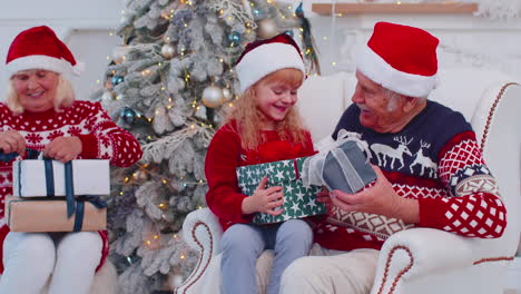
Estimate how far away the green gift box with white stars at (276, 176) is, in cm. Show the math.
Edges: (252, 219), (325, 206)
Actual span ≈ 21.9 cm
Span in pixels = √((325 − 252)² + (219 − 206)²) = 74 px
Focal length ≈ 720 px
Distance = focal length × actual span ÷ span in pixels = 720 × 21.9 ÷ 74 = 213.1 cm
